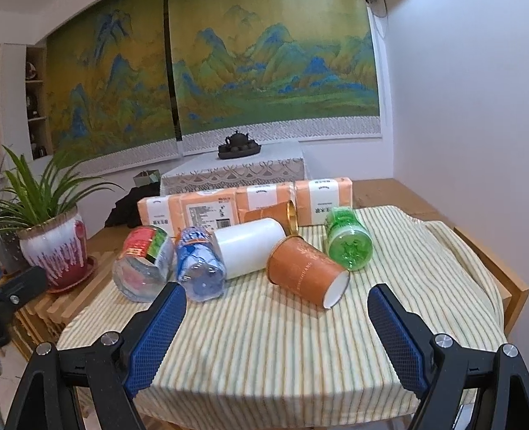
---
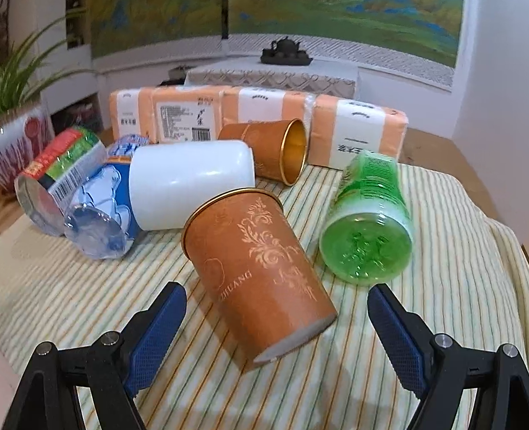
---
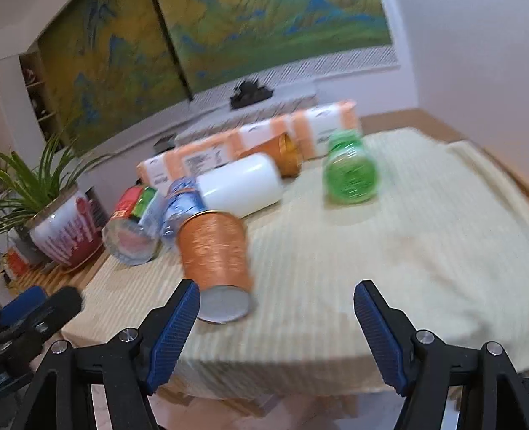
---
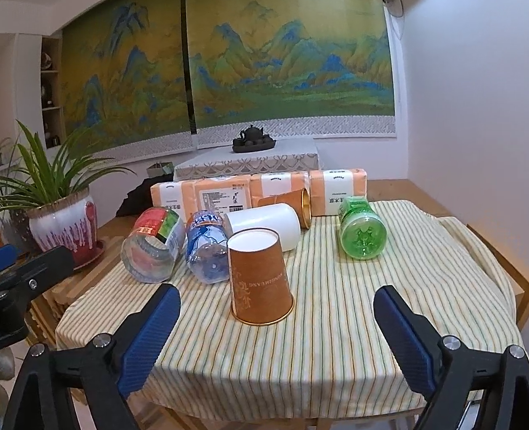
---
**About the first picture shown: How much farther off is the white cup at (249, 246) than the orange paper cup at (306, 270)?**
0.068 meters

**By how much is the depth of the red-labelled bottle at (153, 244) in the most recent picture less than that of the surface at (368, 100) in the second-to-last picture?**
1.236 meters

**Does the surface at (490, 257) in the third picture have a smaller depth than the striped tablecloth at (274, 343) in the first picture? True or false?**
true

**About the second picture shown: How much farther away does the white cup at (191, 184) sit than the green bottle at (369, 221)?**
0.037 meters

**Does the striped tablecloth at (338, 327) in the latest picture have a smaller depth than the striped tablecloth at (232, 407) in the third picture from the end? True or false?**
false

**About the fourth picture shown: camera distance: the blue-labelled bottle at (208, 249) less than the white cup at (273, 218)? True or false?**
true

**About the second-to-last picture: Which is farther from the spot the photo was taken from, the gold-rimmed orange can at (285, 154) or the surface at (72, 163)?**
the surface at (72, 163)

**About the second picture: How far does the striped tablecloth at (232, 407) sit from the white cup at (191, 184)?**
0.153 meters

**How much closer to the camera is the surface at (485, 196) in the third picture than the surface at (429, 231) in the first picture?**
0.228 meters

